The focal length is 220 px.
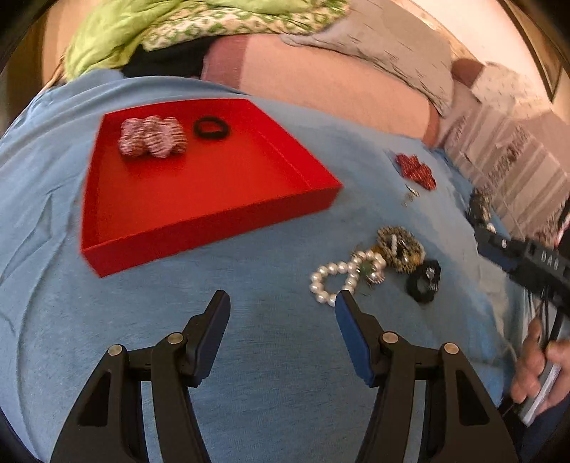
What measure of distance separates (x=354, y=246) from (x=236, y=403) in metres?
0.175

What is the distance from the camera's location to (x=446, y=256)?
25.4 cm

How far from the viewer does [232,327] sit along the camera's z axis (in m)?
0.133

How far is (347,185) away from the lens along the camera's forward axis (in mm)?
283

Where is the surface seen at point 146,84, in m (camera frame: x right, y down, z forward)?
(-0.294, -0.329, 0.311)

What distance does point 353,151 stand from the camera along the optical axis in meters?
0.362

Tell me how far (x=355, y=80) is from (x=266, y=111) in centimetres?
31.6

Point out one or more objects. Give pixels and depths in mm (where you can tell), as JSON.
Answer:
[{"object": "pearl bracelet", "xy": [333, 281]}, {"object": "blue bedspread", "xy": [249, 356], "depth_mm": 124}]

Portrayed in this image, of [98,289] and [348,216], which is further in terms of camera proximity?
[348,216]

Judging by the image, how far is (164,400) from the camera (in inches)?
1.66

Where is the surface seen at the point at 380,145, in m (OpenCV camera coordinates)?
(0.228, -0.218, 0.446)

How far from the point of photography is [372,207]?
267 mm

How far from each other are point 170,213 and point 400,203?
30.9cm

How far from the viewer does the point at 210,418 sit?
0.091 meters

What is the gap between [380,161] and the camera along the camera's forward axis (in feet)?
1.233

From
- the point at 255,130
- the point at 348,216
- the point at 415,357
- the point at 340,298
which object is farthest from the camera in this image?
the point at 255,130

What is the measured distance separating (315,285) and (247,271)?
5.3cm

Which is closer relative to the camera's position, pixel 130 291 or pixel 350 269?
pixel 130 291
